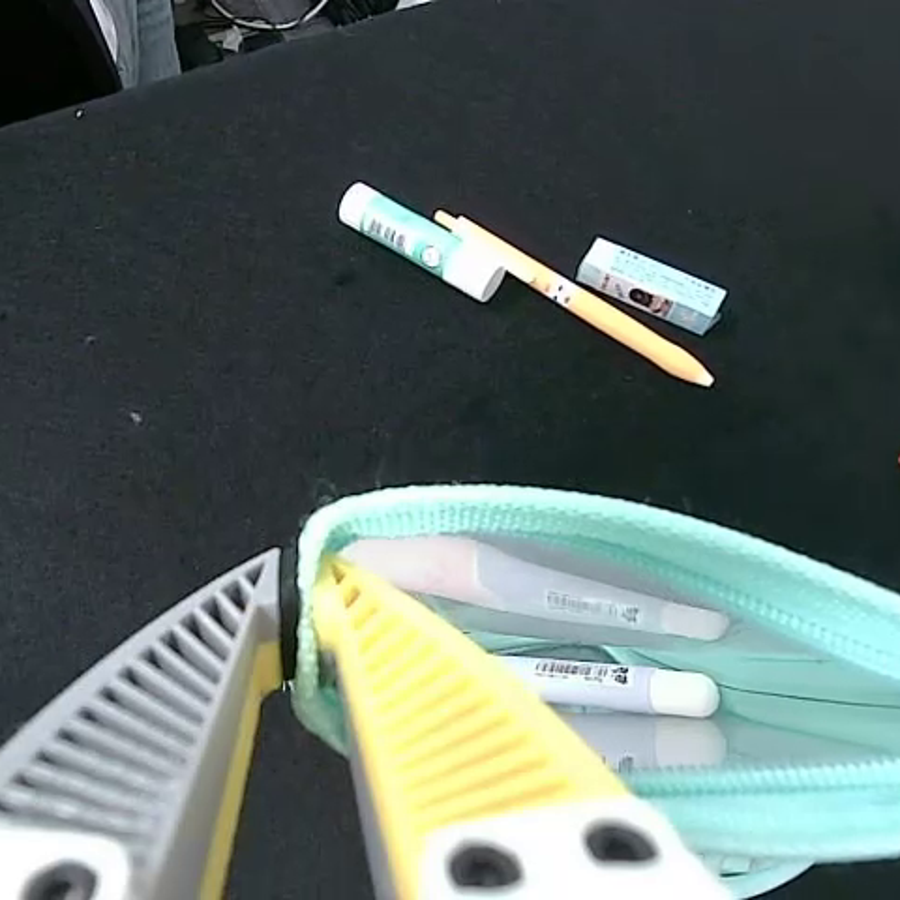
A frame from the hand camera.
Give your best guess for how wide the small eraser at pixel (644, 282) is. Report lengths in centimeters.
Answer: I'd say 1.8 cm.
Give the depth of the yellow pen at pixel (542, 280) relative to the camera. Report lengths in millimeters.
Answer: Close to 321 mm.
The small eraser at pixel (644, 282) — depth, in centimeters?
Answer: 31.7 cm or so.
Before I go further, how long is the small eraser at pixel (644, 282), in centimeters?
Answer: Estimated 5.1 cm.
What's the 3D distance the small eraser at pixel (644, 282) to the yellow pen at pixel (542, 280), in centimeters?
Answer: It's about 3.7 cm.
